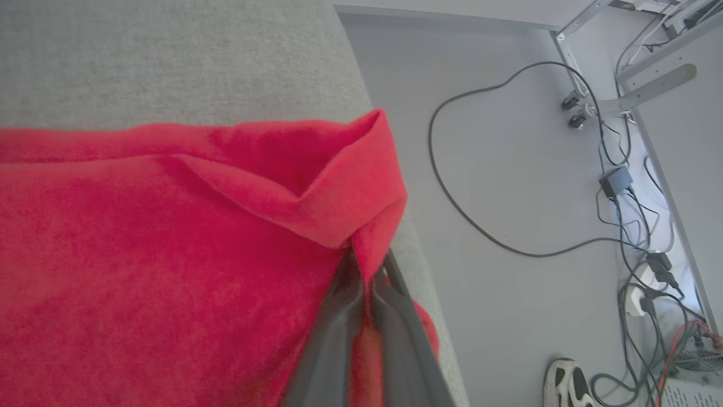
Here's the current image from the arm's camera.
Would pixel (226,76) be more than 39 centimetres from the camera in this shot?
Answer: no
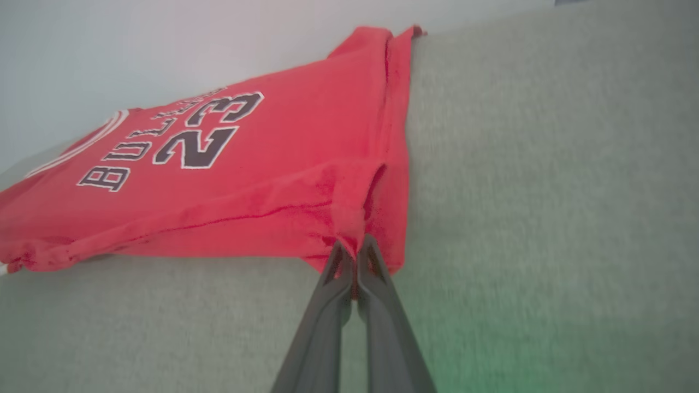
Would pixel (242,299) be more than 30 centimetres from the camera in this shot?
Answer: no
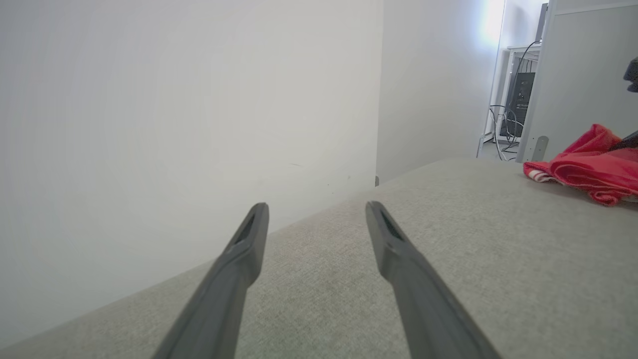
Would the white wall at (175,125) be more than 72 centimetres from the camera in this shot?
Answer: no
